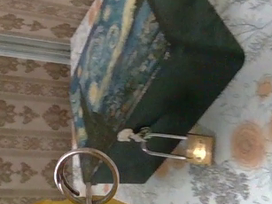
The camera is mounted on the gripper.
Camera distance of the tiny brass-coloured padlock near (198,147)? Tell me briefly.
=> 14.2 inches from the camera.
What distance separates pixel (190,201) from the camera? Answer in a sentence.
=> I'd say 15.5 inches.
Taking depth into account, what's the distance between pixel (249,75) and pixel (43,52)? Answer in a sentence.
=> It's about 26.3 inches.
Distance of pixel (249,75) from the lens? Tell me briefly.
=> Looks like 13.1 inches.
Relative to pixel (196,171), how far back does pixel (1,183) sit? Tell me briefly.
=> Roughly 14.5 inches.
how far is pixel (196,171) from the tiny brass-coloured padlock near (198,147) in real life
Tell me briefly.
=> About 1.7 inches, straight-line.
